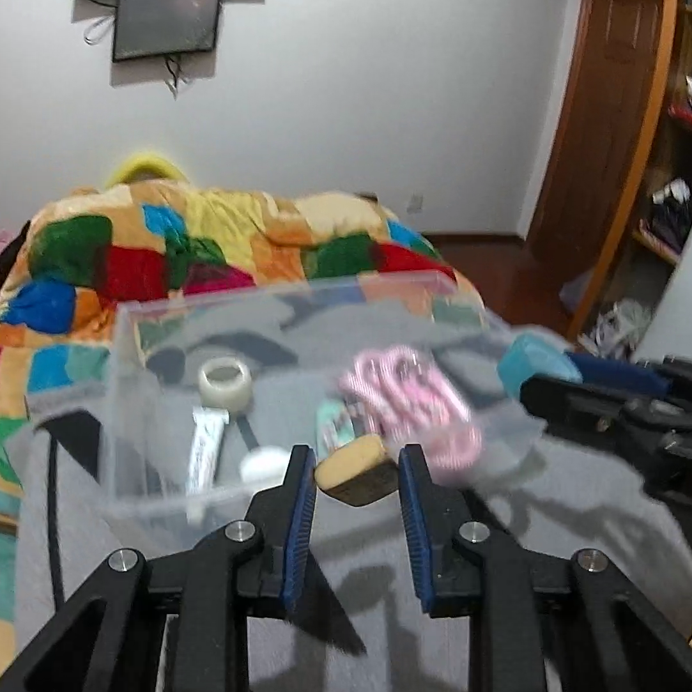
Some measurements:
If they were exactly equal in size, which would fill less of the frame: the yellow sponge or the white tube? the white tube
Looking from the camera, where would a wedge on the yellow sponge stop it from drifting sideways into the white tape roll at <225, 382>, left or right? left
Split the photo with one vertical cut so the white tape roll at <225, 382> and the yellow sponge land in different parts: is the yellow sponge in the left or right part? right
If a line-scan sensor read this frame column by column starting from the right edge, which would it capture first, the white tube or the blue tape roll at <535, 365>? the blue tape roll
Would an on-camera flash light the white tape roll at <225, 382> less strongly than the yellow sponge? yes
